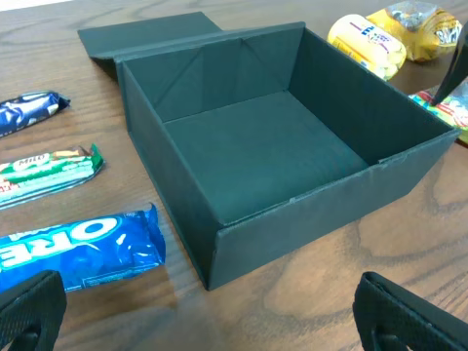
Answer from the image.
forward gap from the fingertips along the gripper's pointing direction to the Oreo packet at [101, 249] ... 86 millimetres
the Oreo packet at [101, 249] lateral side vs the fingertips ... left
sensor-to-dark-blue glossy plastic snack packet at [0, 120] distance ... 293 millimetres
lateral move to align with the dark-blue glossy plastic snack packet at [0, 120] ... left 193 millimetres
